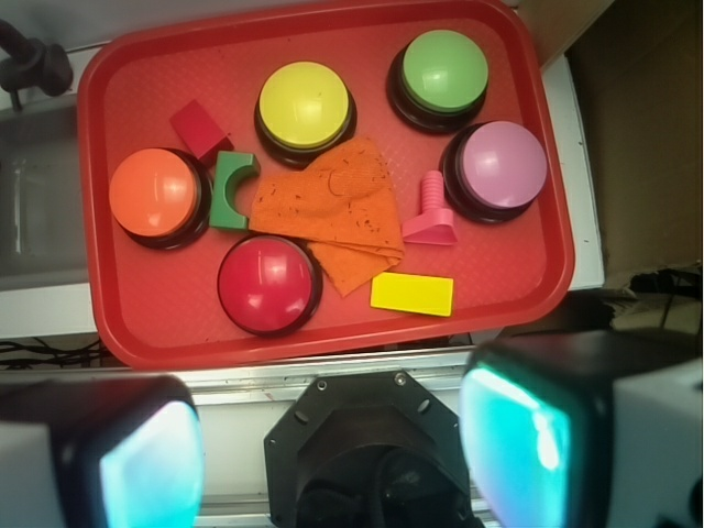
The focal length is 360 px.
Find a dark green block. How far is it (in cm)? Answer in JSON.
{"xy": [233, 190], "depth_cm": 29.6}
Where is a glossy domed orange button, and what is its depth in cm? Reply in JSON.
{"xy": [154, 193], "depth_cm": 27.6}
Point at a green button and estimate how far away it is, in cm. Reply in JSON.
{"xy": [444, 74], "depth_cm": 28.6}
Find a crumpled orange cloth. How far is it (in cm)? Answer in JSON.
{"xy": [330, 210], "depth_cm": 28.6}
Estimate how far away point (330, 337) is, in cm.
29.8
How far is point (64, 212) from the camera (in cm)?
31.7
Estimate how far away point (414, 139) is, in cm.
31.6
